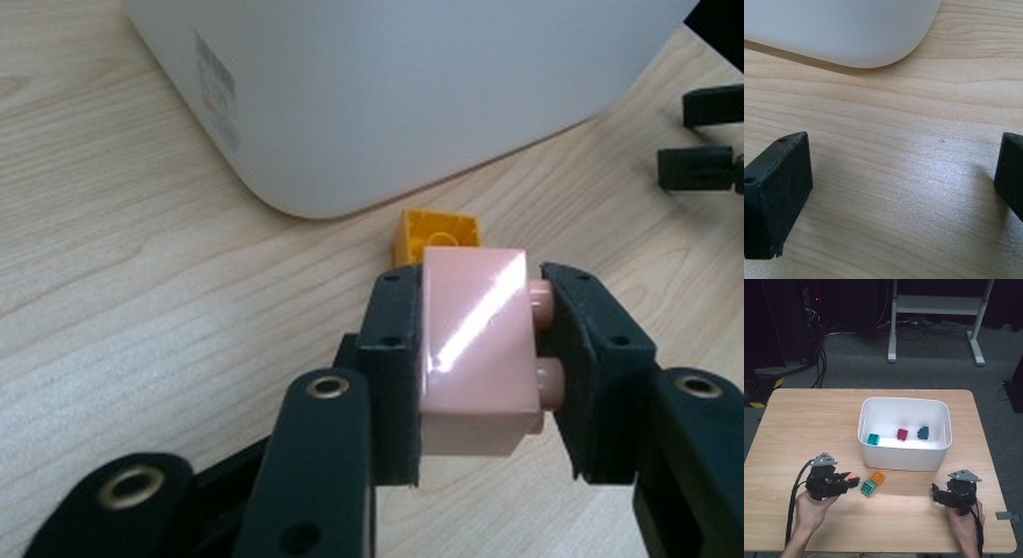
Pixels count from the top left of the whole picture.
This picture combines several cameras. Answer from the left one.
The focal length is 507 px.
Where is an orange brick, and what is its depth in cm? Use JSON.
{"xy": [440, 230], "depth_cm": 21.0}
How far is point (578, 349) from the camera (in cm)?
8.3
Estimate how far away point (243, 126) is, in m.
0.17
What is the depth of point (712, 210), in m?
0.31
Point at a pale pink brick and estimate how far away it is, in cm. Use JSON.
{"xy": [475, 349], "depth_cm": 9.1}
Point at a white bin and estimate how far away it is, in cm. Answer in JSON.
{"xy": [405, 80], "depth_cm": 15.5}
